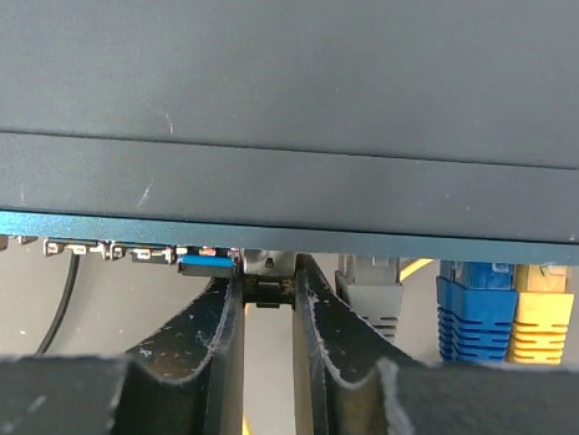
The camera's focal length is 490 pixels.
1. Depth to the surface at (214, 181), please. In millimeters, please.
97 mm
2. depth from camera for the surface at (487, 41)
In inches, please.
3.9 in
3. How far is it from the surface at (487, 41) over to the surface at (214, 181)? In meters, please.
0.062 m
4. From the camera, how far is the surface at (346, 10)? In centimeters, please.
9.6 cm
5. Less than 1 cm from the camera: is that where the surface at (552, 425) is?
no
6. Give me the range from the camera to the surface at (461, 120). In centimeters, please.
9.9 cm
